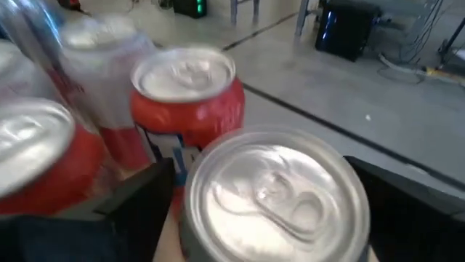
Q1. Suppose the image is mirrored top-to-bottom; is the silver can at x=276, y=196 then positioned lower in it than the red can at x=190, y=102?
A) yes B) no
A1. B

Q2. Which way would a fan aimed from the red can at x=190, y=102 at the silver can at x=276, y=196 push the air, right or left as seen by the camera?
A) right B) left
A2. A

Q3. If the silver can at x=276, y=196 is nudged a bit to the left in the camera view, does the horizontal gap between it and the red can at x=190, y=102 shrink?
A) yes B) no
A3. A

